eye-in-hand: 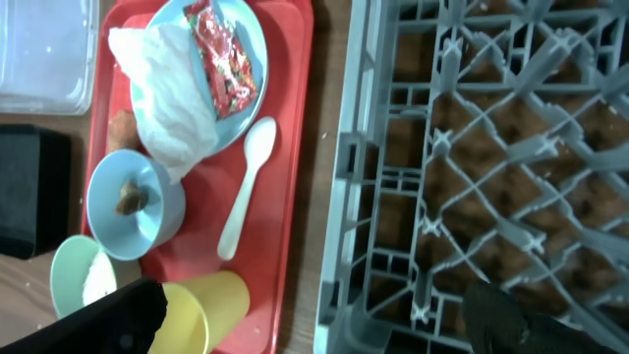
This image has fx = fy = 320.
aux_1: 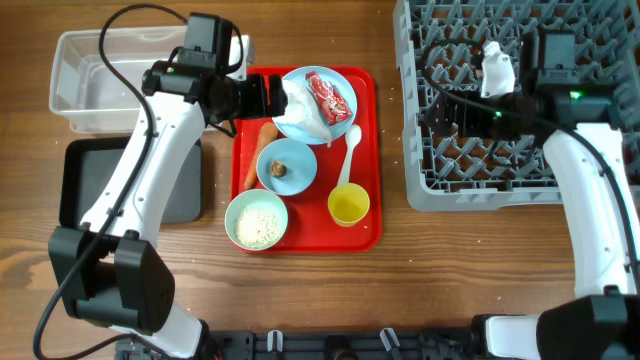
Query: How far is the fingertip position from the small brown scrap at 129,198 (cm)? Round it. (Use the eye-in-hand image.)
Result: 33
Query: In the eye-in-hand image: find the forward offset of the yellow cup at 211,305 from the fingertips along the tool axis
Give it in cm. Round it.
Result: 13
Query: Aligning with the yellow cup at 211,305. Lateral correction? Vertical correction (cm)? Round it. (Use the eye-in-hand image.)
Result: 9 left, then 15 down
